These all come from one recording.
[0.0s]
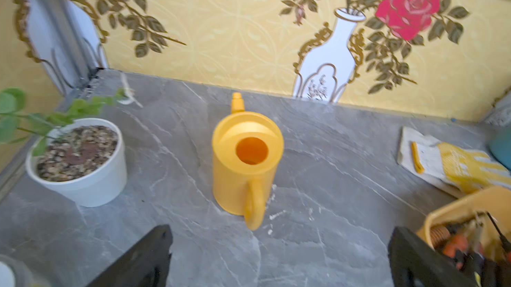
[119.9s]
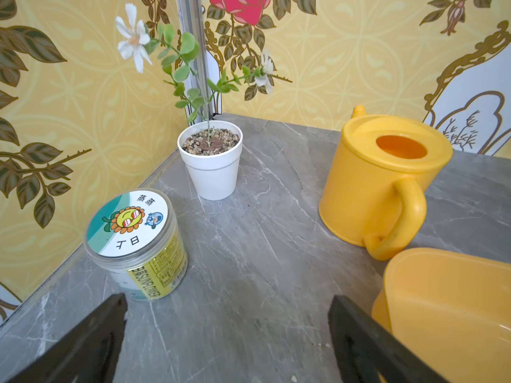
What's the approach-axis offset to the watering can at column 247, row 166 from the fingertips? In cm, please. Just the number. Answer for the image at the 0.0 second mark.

15.1

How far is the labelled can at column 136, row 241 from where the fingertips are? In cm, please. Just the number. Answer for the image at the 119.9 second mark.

11.3

